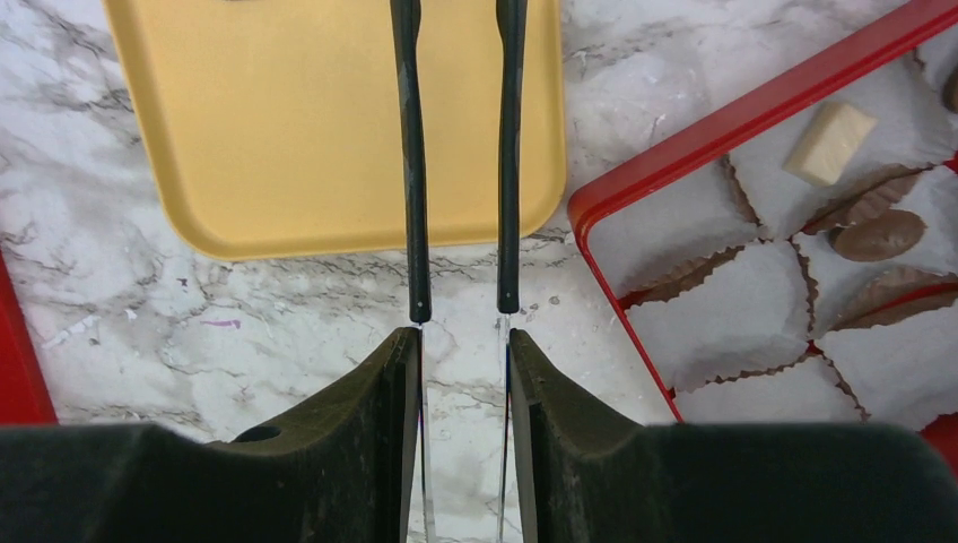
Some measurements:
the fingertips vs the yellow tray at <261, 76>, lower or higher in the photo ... Lower.
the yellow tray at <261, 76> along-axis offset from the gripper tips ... 160 millimetres.
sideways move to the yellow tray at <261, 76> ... 109 millimetres left.
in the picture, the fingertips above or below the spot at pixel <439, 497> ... Above.
